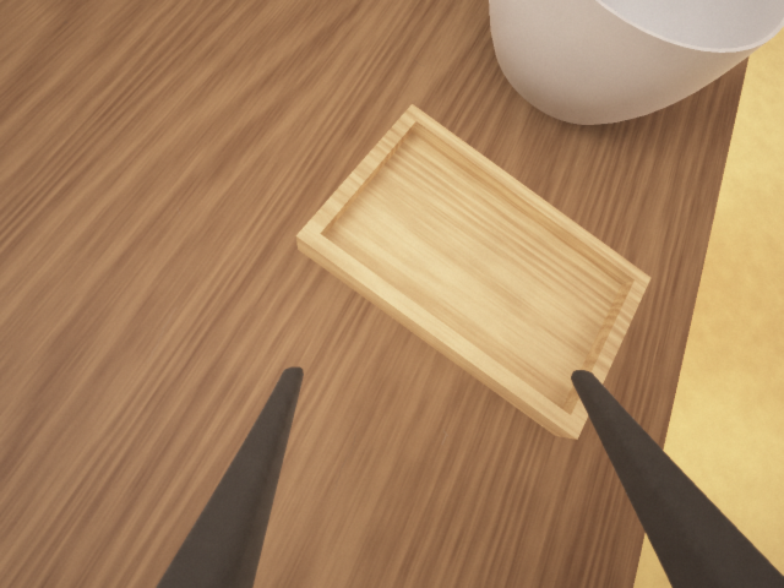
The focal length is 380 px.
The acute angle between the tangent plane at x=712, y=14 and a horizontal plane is 79°.
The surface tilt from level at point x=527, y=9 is 83°.
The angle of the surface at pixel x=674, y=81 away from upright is 3°.
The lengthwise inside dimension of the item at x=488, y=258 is 165 mm.
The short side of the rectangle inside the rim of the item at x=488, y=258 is 95 mm.
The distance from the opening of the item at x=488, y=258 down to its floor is 11 mm.
